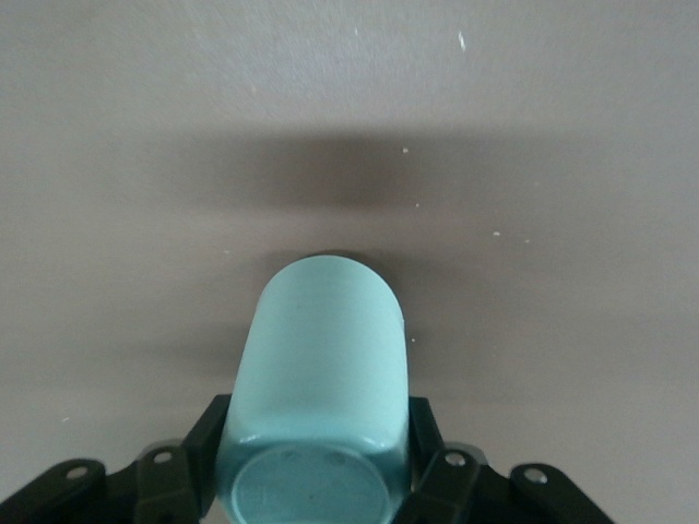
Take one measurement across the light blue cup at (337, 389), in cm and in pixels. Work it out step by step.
True span ≈ 5.6 cm
Endpoints: (234, 389), (406, 389)
Span in pixels = 406 − 234 = 172 px
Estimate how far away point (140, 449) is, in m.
0.235
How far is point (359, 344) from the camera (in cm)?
14.2
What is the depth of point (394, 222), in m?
0.186
